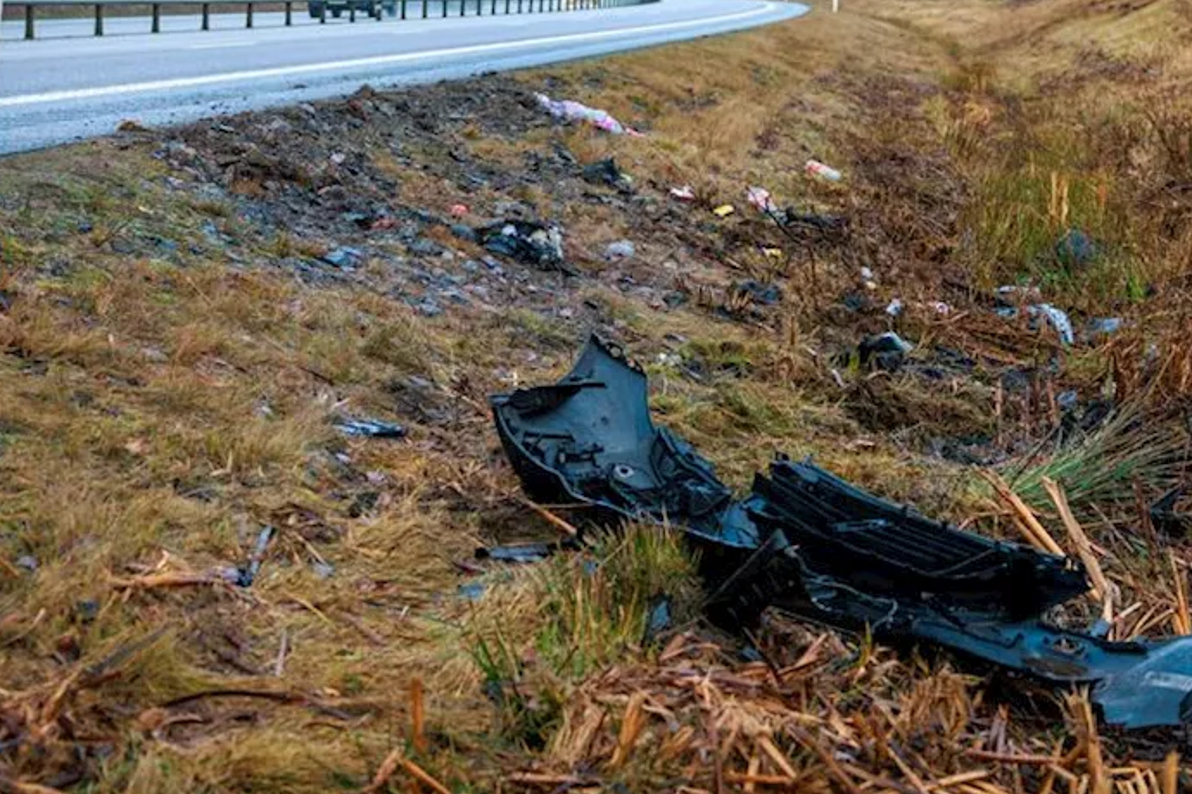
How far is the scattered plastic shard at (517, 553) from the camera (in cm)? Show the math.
Edge pixels: (475, 555), (558, 550)
Physical size ≈ 21.2 cm
Apparent size = √((558 − 475)² + (555 − 550)²) = 83 px
Focal length ≈ 1510 px
Depth = focal length × physical size / apparent size = 1510 × 21.2 / 83 = 385.7 cm
